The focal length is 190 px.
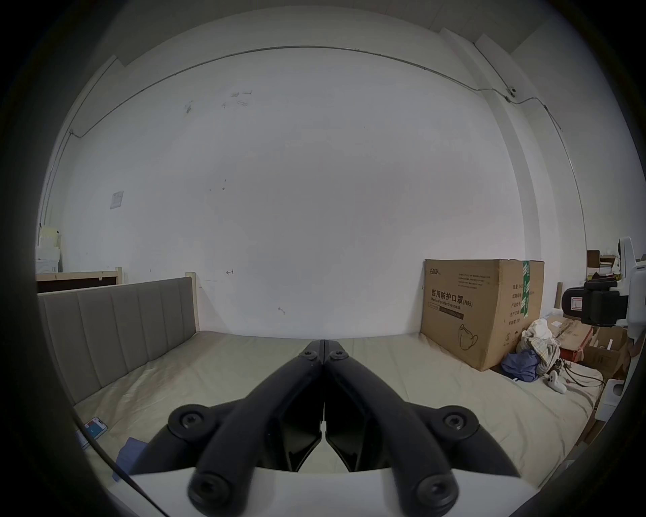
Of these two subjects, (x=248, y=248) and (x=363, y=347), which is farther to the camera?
(x=248, y=248)

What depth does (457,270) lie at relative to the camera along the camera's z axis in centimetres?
83.4

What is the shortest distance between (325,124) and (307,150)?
0.27m

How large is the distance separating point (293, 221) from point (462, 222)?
1.24 m

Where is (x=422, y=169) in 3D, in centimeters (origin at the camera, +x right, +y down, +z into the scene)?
(71.9, -65.1, 117.3)

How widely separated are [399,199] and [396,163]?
0.900 ft

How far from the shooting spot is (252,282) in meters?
1.10

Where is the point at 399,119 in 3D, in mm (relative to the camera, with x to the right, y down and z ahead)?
(603, -1104, 1168)

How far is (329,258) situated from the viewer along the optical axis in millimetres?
1130

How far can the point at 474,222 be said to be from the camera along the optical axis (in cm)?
119.8

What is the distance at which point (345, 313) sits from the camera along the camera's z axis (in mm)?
1131

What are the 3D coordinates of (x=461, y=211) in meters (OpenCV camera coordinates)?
(1.062, -0.364, 1.190)

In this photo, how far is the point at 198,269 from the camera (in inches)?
42.42

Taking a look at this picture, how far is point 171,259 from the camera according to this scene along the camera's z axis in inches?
41.83

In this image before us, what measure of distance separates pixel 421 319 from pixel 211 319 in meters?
1.41

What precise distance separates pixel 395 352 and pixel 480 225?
123.0 centimetres

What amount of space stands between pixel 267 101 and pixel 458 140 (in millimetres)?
1656

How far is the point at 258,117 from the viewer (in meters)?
1.11

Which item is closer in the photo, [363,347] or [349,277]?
[363,347]

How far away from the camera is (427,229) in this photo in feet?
3.84

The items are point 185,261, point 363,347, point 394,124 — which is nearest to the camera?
point 363,347

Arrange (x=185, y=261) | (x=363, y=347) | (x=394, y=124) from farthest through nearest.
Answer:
(x=394, y=124), (x=185, y=261), (x=363, y=347)
